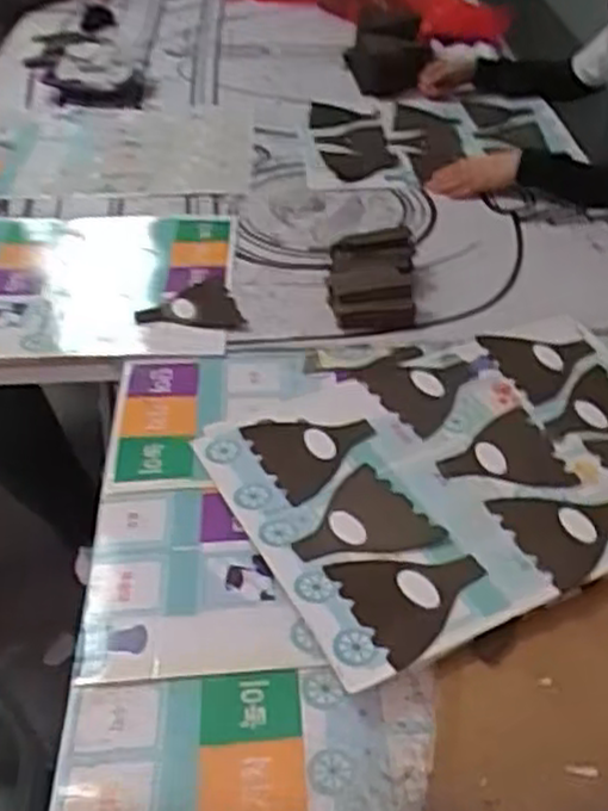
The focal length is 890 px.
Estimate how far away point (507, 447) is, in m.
0.985
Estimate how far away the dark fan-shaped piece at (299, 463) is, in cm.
100.0
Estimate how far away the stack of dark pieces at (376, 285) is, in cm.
122.4
